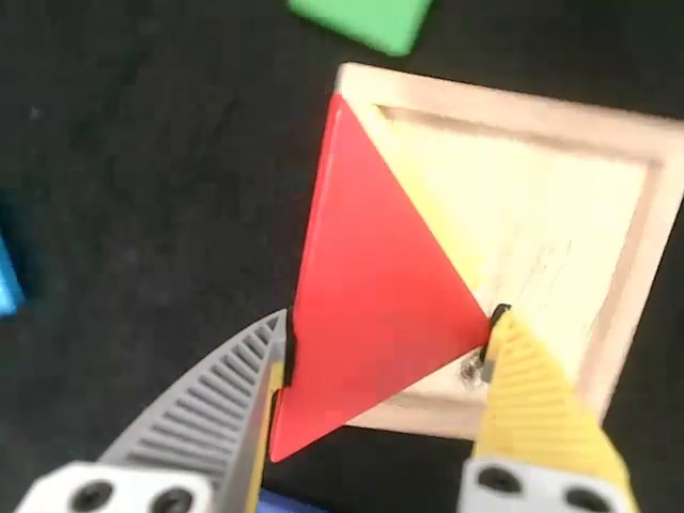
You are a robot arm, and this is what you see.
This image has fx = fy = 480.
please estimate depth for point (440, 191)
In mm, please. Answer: 160 millimeters or so.
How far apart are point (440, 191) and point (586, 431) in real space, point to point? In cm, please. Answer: Straight line: 9.0 centimeters.
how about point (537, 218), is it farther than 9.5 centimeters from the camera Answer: yes
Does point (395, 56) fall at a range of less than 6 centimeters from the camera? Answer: no
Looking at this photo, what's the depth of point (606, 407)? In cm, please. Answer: That's 19.0 centimeters.
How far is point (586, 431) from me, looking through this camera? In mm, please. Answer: Point (586, 431) sits about 86 millimeters away.
